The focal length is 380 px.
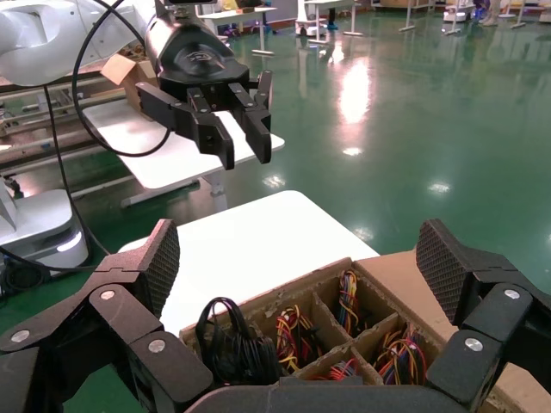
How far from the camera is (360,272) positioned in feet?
1.69

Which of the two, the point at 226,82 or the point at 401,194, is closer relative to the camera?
the point at 226,82

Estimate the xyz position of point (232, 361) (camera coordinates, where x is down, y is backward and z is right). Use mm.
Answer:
(173, -414, -48)

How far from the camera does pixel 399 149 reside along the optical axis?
2.75 metres

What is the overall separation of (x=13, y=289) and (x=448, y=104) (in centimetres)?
353.3

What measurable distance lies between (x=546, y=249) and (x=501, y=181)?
65.1 centimetres

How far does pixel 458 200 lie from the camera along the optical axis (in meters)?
2.16

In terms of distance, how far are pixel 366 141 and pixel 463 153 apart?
2.242 feet

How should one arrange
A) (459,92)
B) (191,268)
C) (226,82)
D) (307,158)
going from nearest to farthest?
(226,82)
(191,268)
(307,158)
(459,92)

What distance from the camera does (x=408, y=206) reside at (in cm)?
214.9

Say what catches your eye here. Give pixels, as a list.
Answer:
- wire bundles (296, 331)

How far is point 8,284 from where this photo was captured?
163.2 centimetres

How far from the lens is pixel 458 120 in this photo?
3.15 metres

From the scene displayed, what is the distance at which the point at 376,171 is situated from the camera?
8.204 ft

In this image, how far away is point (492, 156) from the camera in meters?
2.58

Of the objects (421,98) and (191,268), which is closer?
(191,268)

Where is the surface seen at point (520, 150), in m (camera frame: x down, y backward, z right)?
(-0.396, -2.638, 1.719)

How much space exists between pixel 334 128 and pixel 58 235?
217.9cm
